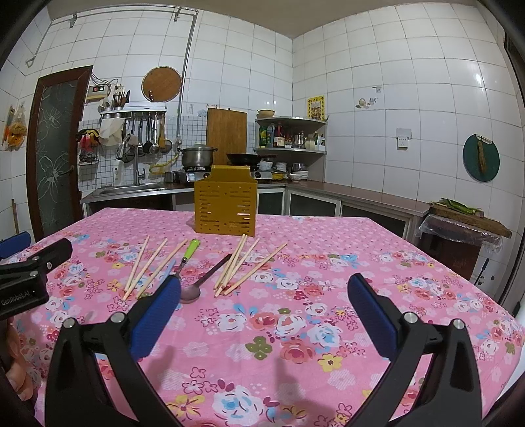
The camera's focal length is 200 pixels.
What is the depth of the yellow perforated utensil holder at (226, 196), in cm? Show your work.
Real size ≈ 15.3 cm
Edges: (194, 199), (256, 201)
Size in the image = √((256 - 194)² + (201 - 199)²) = 62 px
Depth = focal length · real size / size in the image = 200 · 15.3 / 62 = 49.4 cm
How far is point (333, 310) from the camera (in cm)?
23.6
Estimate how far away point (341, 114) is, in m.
1.725
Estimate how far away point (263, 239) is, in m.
0.475
